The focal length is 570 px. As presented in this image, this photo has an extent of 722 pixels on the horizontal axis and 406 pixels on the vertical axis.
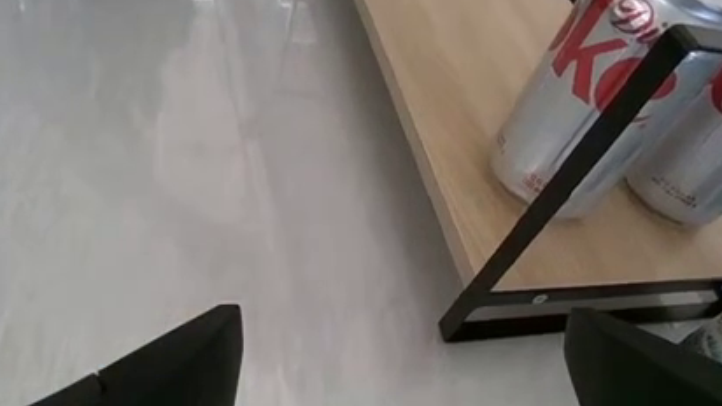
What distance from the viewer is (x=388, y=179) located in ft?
1.219

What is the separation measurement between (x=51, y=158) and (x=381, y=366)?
209mm

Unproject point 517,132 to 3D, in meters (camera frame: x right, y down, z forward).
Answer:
(0.080, -0.036, 0.296)

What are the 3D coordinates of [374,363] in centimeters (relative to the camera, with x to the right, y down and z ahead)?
(0.6, 7.9, 27.8)

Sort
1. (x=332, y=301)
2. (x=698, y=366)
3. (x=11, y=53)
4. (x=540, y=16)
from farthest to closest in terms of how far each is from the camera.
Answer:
1. (x=540, y=16)
2. (x=11, y=53)
3. (x=332, y=301)
4. (x=698, y=366)

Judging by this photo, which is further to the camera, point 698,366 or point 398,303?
point 398,303

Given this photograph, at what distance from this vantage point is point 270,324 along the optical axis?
0.276m

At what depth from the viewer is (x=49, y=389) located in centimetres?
22.7

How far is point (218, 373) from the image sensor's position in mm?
89

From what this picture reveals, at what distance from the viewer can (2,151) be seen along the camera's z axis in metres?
0.301

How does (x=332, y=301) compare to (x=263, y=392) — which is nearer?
(x=263, y=392)

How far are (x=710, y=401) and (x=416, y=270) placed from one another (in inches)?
10.17

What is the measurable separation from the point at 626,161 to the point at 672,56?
0.376ft

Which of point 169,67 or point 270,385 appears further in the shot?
point 169,67

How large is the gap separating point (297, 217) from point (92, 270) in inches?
4.41

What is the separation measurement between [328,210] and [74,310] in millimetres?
147

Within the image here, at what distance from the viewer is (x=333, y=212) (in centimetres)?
33.8

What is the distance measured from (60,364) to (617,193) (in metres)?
0.308

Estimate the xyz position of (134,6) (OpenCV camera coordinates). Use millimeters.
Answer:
(-166, -144, 419)

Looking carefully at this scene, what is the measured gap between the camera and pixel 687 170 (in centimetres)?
31.4

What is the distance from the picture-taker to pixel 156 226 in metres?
0.296

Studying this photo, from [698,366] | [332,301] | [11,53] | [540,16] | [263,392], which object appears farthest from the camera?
[540,16]

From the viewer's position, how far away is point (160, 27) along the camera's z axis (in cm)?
41.1
